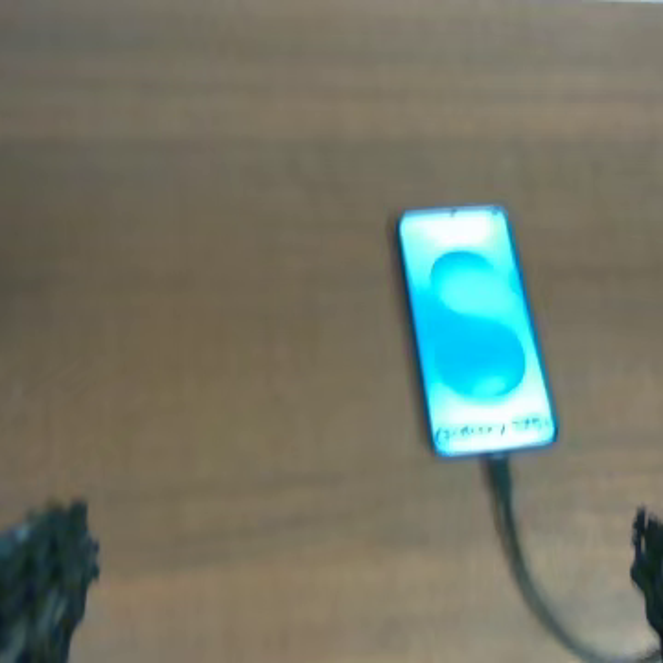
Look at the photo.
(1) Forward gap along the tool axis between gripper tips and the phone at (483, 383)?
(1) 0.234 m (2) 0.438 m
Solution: 1
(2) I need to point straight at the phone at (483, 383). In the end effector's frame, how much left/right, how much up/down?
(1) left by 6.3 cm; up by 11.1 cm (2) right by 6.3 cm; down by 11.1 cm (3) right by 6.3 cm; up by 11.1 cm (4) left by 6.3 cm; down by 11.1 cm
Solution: 2
